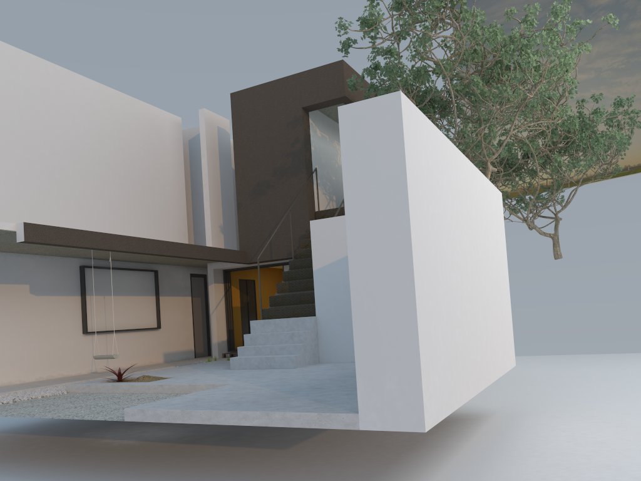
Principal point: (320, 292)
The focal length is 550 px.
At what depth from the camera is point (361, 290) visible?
3.97 meters

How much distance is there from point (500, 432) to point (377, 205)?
374 centimetres

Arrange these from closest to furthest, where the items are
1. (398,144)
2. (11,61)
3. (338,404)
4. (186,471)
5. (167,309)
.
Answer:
1. (398,144)
2. (338,404)
3. (186,471)
4. (11,61)
5. (167,309)

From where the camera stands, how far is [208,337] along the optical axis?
13.7m

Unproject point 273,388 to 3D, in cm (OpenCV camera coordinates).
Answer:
(-49, 100, 578)

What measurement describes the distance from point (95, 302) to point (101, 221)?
1.63m

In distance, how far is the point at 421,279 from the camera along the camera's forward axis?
155 inches

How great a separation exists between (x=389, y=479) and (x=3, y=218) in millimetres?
7815

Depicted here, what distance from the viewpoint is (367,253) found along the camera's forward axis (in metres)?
3.95

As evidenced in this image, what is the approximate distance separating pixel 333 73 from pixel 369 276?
8.20m

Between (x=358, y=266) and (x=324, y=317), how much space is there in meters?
4.68

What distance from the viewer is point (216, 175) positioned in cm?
1307

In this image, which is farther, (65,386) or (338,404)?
(65,386)

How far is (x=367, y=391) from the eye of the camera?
3940 millimetres

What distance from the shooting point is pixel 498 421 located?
703cm

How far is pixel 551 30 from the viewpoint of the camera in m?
8.50

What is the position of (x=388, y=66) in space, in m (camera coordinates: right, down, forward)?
(1.07, -3.56, 8.69)

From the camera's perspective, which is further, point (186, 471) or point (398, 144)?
point (186, 471)

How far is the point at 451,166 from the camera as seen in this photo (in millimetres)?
5040

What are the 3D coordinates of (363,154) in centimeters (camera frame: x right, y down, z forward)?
(31, -99, 397)

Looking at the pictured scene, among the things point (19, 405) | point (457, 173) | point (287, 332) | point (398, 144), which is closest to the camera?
point (398, 144)

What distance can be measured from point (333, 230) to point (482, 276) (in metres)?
3.14
